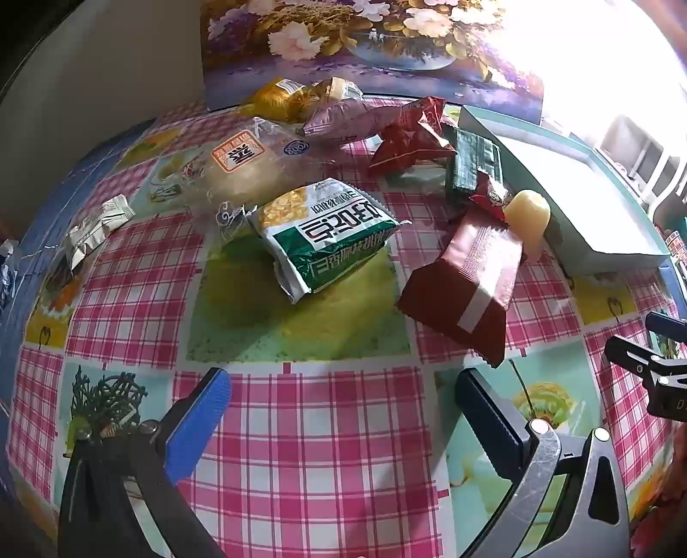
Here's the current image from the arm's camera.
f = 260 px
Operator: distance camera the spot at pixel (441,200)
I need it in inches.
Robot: 7.0in
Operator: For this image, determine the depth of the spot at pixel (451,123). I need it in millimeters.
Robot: 266mm
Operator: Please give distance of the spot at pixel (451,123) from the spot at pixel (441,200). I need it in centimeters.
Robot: 18.6cm
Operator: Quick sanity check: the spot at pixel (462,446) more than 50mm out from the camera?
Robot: yes
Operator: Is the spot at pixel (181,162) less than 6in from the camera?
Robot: no
